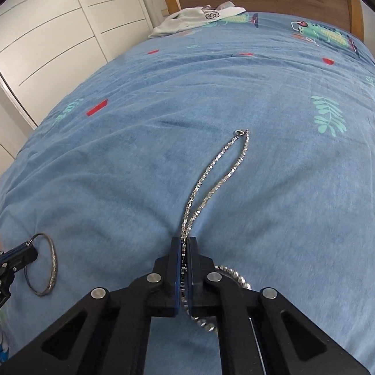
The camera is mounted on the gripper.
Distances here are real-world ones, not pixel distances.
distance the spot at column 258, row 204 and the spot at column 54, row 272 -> They're about 18.6 centimetres apart.
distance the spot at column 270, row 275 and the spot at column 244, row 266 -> They're about 1.8 centimetres apart.
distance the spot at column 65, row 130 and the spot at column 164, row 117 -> They're about 20.7 centimetres apart.
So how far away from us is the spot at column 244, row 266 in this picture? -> About 9.3 centimetres.
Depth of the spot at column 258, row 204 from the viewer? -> It's 11.2 centimetres away.
